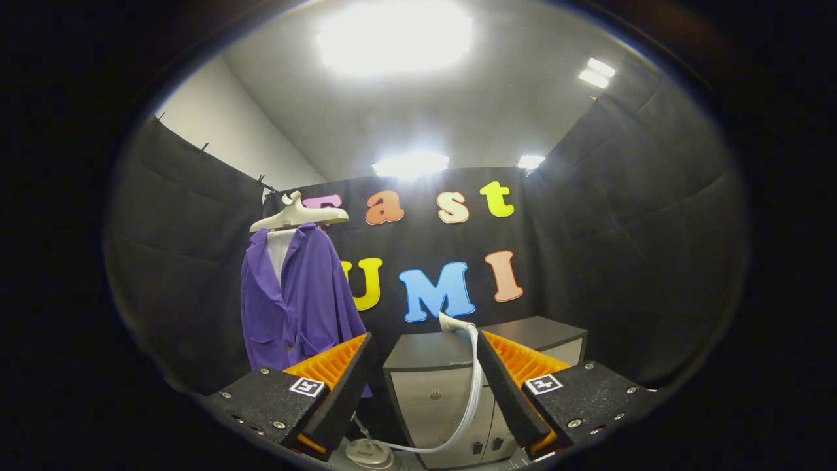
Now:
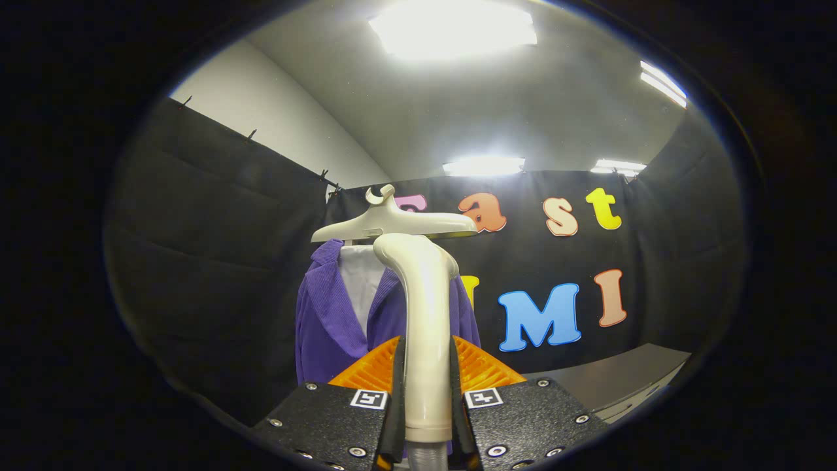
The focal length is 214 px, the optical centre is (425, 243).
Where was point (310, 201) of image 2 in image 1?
[249, 203]
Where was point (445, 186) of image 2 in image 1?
[358, 186]
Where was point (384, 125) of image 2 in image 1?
[319, 129]
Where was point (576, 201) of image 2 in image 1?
[470, 194]
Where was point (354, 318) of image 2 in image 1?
[274, 277]
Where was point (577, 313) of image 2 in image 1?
[468, 287]
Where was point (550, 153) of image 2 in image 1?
[475, 152]
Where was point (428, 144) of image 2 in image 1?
[358, 146]
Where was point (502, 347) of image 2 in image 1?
[407, 318]
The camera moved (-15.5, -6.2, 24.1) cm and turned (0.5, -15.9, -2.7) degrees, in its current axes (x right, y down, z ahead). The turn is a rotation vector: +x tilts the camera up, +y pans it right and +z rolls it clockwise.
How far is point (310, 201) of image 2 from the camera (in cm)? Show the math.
In image 1: (249, 203)
Lens distortion: too large to triangulate
Depth: about 112.5 cm
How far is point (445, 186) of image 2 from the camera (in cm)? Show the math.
In image 1: (358, 186)
Lens distortion: too large to triangulate
Depth: about 110.9 cm
